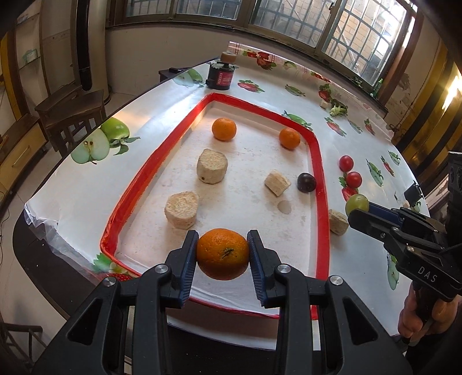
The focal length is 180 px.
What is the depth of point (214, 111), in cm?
30.0
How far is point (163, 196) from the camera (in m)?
0.183
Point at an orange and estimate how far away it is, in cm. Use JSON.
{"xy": [222, 254], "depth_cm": 9.9}
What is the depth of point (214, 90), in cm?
36.4
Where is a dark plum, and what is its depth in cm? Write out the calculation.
Position in the image: (306, 182)
Edges: (306, 172), (306, 193)
Size in the image = 193 - 172 = 21 px
Real size ≈ 2.7 cm
Depth = focal length * real size / size in the image = 180 * 2.7 / 21 = 23.1 cm
